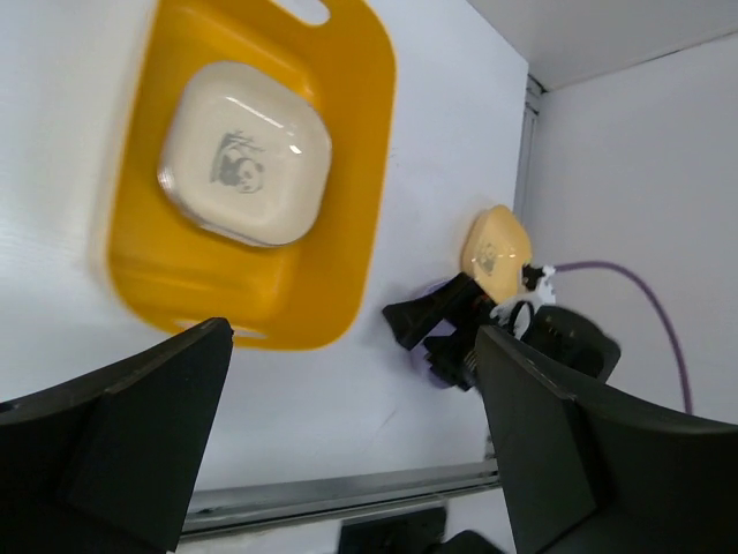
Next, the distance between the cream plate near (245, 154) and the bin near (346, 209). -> about 10.7 cm
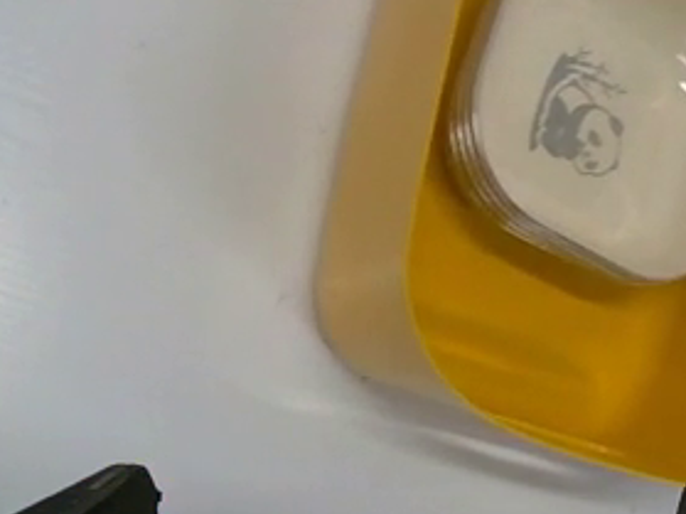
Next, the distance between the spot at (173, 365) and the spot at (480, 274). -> about 14.5 cm
